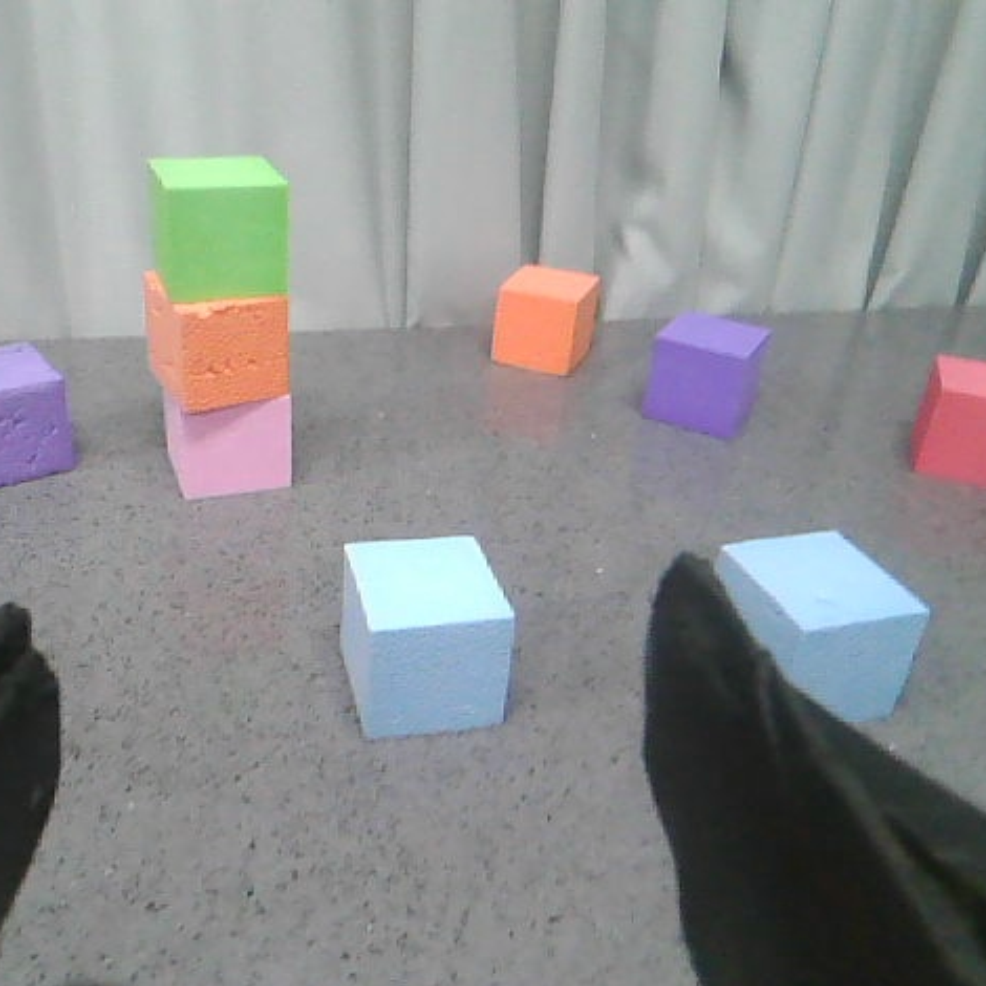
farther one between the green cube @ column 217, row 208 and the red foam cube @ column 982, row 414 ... The red foam cube.
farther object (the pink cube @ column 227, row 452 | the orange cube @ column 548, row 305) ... The orange cube.
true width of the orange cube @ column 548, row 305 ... 3 inches.
